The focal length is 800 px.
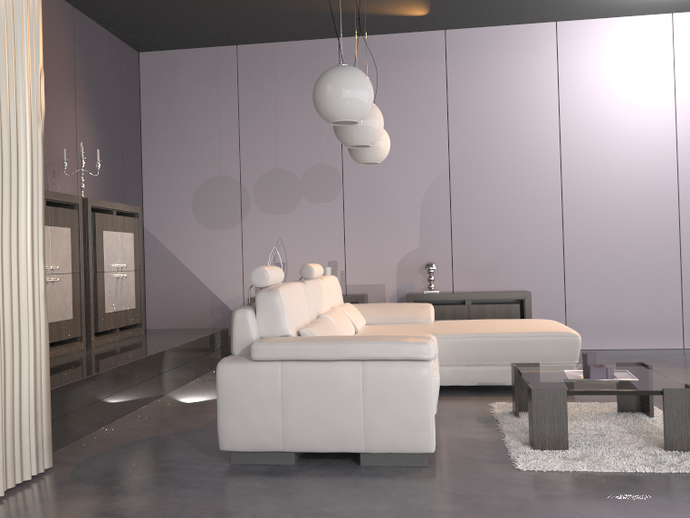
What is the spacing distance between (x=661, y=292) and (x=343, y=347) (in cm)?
486

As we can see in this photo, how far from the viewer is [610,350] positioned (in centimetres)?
732

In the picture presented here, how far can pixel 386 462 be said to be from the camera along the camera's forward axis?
134 inches

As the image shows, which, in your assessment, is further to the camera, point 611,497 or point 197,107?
point 197,107

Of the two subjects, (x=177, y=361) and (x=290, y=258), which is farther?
(x=290, y=258)

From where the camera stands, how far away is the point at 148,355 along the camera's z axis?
5.08 meters

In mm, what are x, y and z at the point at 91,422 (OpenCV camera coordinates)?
(-1343, 868, 4194)

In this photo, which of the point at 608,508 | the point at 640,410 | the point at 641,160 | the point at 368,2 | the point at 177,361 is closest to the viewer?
the point at 608,508

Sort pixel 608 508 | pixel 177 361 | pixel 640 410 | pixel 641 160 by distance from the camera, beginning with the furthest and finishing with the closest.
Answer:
pixel 641 160, pixel 177 361, pixel 640 410, pixel 608 508

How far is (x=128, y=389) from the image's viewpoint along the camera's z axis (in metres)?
4.71

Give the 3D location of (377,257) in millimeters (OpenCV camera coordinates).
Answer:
(301, -13, 7611)

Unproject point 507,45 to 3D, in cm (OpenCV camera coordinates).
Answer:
(150, -197, 749)

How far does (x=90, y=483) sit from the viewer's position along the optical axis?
10.5 ft

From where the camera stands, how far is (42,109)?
3.43m

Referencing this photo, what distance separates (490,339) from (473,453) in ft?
5.16

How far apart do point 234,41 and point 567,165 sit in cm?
331

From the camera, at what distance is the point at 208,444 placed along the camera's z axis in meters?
3.87

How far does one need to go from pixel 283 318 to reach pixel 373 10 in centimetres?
400

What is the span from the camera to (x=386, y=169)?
760cm

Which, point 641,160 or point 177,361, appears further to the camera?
point 641,160

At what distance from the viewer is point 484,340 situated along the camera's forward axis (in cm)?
511

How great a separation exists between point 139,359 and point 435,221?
11.5 feet

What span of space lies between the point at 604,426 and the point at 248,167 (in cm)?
462
